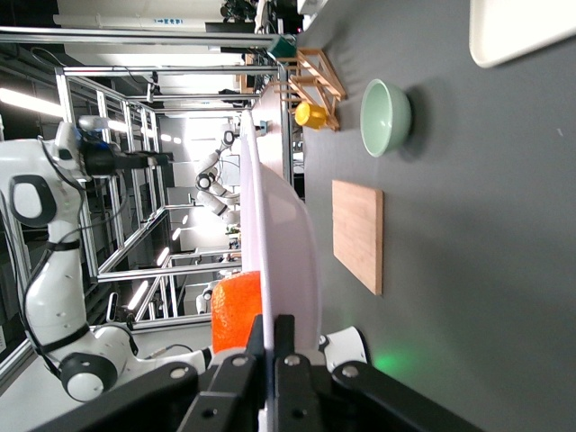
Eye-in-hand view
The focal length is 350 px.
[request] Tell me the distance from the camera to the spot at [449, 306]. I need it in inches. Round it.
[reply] 21 inches.
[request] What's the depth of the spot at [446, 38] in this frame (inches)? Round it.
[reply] 20 inches.
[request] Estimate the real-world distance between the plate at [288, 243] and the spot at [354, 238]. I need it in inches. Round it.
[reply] 30 inches.
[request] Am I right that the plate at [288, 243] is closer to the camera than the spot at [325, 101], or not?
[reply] Yes.
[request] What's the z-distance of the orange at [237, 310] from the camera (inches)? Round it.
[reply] 7 inches.
